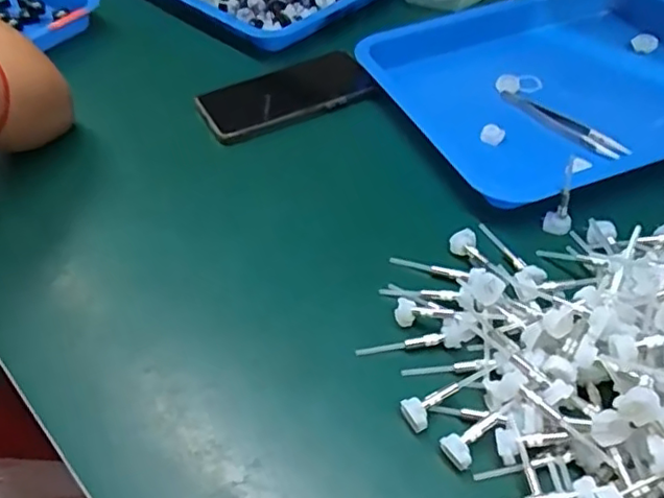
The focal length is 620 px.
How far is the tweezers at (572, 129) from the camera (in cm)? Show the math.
Edge pixels: (499, 93), (629, 154)
True span across the view ≈ 12.5 cm
Span in the image = √((629 − 499)² + (154 − 93)²) = 144 px
Distance = focal length × true span / span in the image = 620 × 12.5 / 144 = 53.8 cm
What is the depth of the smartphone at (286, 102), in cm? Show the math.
Edge pixels: (206, 123), (365, 70)
True span across the view ≈ 16.1 cm
Span in the image = √((365 − 206)² + (123 − 70)²) = 168 px
Distance = focal length × true span / span in the image = 620 × 16.1 / 168 = 59.4 cm
